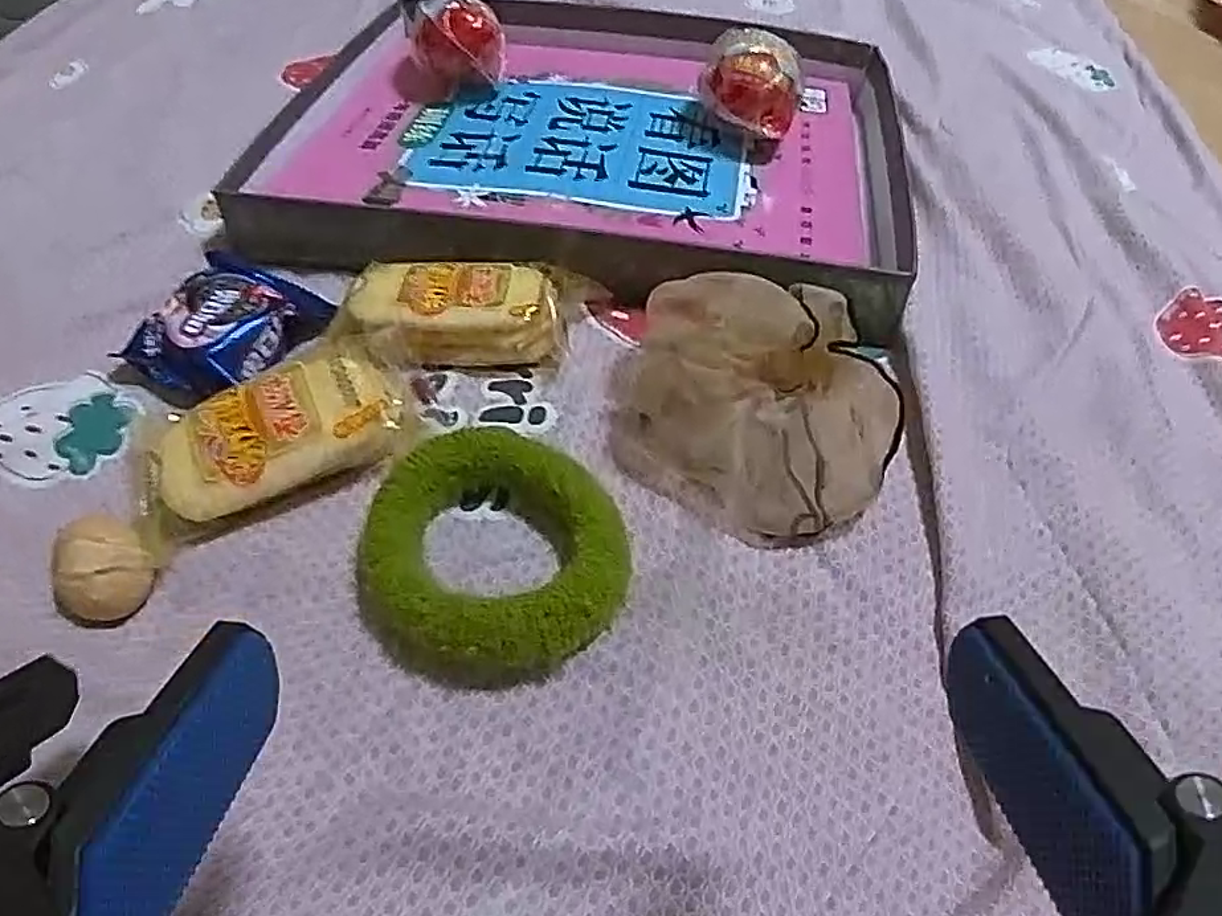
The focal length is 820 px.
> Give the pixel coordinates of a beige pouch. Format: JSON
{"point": [757, 407]}
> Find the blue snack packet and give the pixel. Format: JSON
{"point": [223, 328]}
